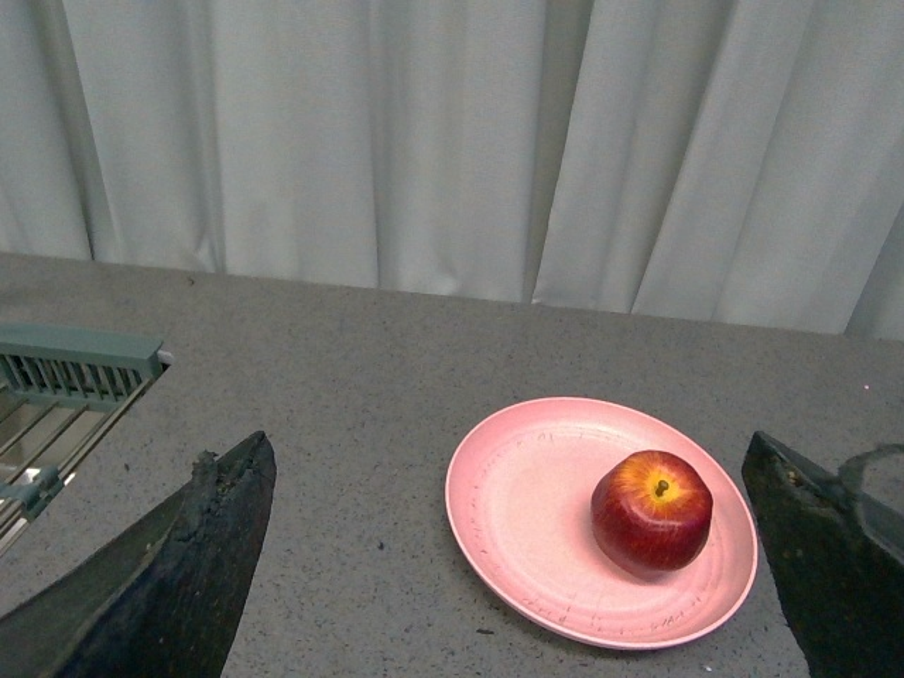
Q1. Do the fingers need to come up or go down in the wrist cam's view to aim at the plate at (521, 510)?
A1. down

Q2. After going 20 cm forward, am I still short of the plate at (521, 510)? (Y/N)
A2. Y.

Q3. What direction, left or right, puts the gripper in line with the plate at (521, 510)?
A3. right

